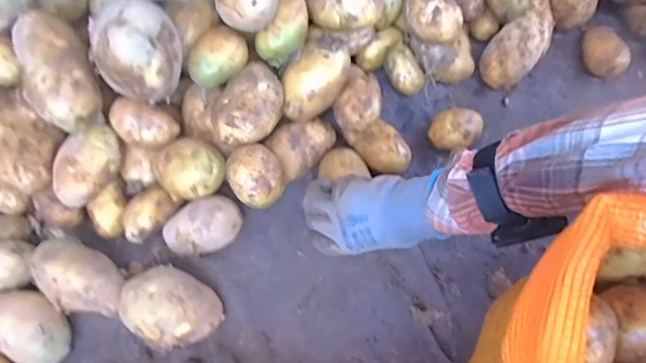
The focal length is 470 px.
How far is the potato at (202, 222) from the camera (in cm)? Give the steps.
Edges: (163, 226), (242, 225)
True span ≈ 8.8 cm
Span in pixels = √((242 − 163)² + (226 − 225)²) = 79 px
Depth = focal length × true span / span in pixels = 470 × 8.8 / 79 = 52.4 cm
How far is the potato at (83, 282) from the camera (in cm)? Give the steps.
Edges: (32, 277), (124, 277)
True span ≈ 9.6 cm
Span in pixels = 124 − 32 = 92 px
Depth = focal length × true span / span in pixels = 470 × 9.6 / 92 = 49.0 cm
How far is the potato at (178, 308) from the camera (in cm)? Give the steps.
Edges: (118, 309), (224, 309)
True span ≈ 10.9 cm
Span in pixels = 224 − 118 = 106 px
Depth = focal length × true span / span in pixels = 470 × 10.9 / 106 = 48.3 cm
